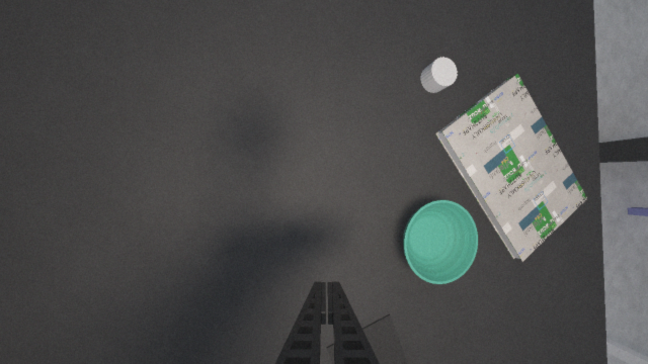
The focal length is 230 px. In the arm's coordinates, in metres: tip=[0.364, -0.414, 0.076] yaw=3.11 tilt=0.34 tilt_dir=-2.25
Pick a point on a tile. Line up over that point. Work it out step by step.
Tile: at (381, 342)
Going straight down, the gripper lands at: (298, 228)
Offset right in the image ≈ 0.109 m
Offset up in the image ≈ -0.155 m
Image right, in the arm's axes = (cos(yaw), sin(yaw)) = (cos(3.11), sin(3.11)) = (-1.000, 0.032)
Image up, in the arm's axes = (-sin(yaw), cos(yaw)) = (-0.032, -1.000)
Move = offset right × image right + offset up × image up = 0.109 × (-1.000, 0.032) + (-0.155) × (-0.032, -1.000) = (-0.104, 0.158) m
New position = tip + move = (0.364, -0.414) + (-0.104, 0.158) = (0.260, -0.256) m
Distance to move = √((-0.104)² + 0.158²) = 0.189 m
Lined up to begin with (within 0.02 m)? 0.189 ≥ 0.02, so no
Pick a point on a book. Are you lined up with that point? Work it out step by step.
Book: at (513, 167)
Going straight down, the gripper lands at: (298, 228)
Offset right in the image ≈ 0.311 m
Offset up in the image ≈ 0.078 m
Image right, in the arm's axes = (cos(yaw), sin(yaw)) = (cos(3.11), sin(3.11)) = (-1.000, 0.032)
Image up, in the arm's axes = (-sin(yaw), cos(yaw)) = (-0.032, -1.000)
Move = offset right × image right + offset up × image up = 0.311 × (-1.000, 0.032) + 0.078 × (-0.032, -1.000) = (-0.313, -0.068) m
New position = tip + move = (0.364, -0.414) + (-0.313, -0.068) = (0.051, -0.482) m
Distance to move = √((-0.313)² + (-0.068)²) = 0.320 m
Lined up (within 0.02 m)? 0.320 ≥ 0.02, so no
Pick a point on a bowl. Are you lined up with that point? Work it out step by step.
Bowl: at (440, 242)
Going straight down, the gripper lands at: (298, 228)
Offset right in the image ≈ 0.197 m
Offset up in the image ≈ -0.027 m
Image right, in the arm's axes = (cos(yaw), sin(yaw)) = (cos(3.11), sin(3.11)) = (-1.000, 0.032)
Image up, in the arm's axes = (-sin(yaw), cos(yaw)) = (-0.032, -1.000)
Move = offset right × image right + offset up × image up = 0.197 × (-1.000, 0.032) + (-0.027) × (-0.032, -1.000) = (-0.196, 0.033) m
New position = tip + move = (0.364, -0.414) + (-0.196, 0.033) = (0.168, -0.381) m
Distance to move = √((-0.196)² + 0.033²) = 0.199 m
Lined up (within 0.02 m)? 0.199 ≥ 0.02, so no
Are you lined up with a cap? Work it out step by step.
Cap: at (439, 75)
Going straight down, the gripper lands at: (298, 228)
Offset right in the image ≈ 0.181 m
Offset up in the image ≈ 0.197 m
Image right, in the arm's axes = (cos(yaw), sin(yaw)) = (cos(3.11), sin(3.11)) = (-1.000, 0.032)
Image up, in the arm's axes = (-sin(yaw), cos(yaw)) = (-0.032, -1.000)
Move = offset right × image right + offset up × image up = 0.181 × (-1.000, 0.032) + 0.197 × (-0.032, -1.000) = (-0.187, -0.191) m
New position = tip + move = (0.364, -0.414) + (-0.187, -0.191) = (0.177, -0.605) m
Distance to move = √((-0.187)² + (-0.191)²) = 0.267 m
Lined up (within 0.02 m)? 0.267 ≥ 0.02, so no
